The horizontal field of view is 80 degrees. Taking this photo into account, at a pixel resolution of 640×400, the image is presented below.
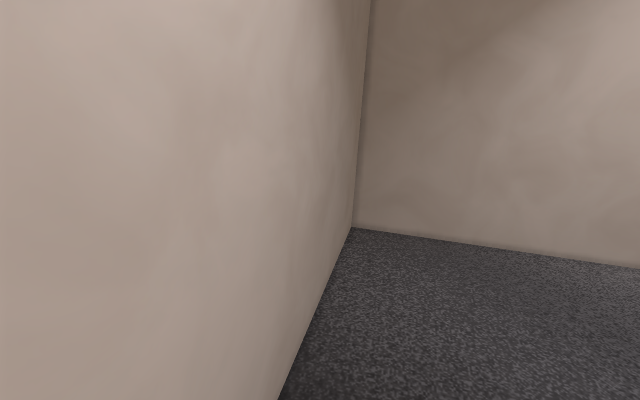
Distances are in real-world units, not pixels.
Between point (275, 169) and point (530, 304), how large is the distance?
4.853ft

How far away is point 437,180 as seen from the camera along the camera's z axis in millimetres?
2243

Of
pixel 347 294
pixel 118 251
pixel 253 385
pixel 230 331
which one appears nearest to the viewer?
pixel 118 251

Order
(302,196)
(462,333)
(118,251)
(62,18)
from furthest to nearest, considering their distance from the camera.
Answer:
(462,333) → (302,196) → (118,251) → (62,18)

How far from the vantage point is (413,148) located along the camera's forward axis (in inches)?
87.25

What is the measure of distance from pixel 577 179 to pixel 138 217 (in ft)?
7.455

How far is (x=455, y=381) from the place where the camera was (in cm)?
130.9

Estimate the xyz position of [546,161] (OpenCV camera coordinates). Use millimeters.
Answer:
(1224, -208, 2068)

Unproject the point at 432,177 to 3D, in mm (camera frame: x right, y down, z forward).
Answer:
(659, -132, 2244)

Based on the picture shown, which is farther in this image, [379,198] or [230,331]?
[379,198]

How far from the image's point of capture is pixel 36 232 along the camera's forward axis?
0.327m

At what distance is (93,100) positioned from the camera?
367 mm

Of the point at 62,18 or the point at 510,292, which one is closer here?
the point at 62,18

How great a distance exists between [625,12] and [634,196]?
36.16 inches

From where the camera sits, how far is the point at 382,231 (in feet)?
7.972

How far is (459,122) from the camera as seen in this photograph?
211.0cm

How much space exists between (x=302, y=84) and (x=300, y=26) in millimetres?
143

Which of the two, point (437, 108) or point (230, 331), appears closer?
point (230, 331)

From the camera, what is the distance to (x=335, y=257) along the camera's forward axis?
199.5cm

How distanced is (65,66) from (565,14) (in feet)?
7.200

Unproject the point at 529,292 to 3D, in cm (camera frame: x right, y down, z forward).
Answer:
(101.4, 44.8, 185.3)

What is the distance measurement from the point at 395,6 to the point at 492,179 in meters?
1.080

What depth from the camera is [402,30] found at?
2.029 metres
